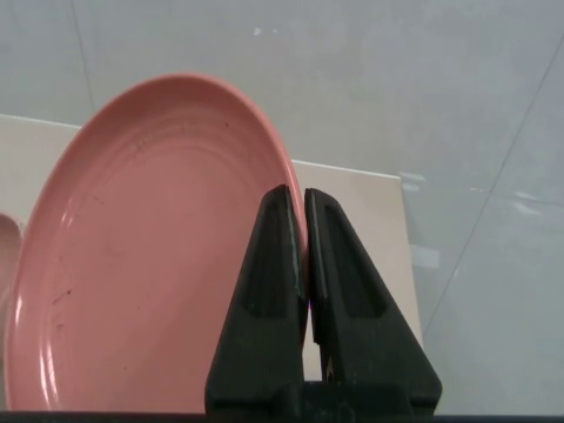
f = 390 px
Which one is more in the foreground, the spot at pixel (x=42, y=131) or the spot at pixel (x=320, y=84)?
Answer:
The spot at pixel (x=320, y=84)
Compute the depth of the spot at pixel (x=93, y=346) in camera coordinates. (Unit: mm)
Answer:
Around 179 millimetres
What distance separates the spot at pixel (x=119, y=109) from the camera? (Unit: mm)
Answer:
Around 186 millimetres
I want to know how far the spot at pixel (x=119, y=109) is from the spot at pixel (x=93, y=346). (Unit: mm)
Answer:
Around 114 millimetres
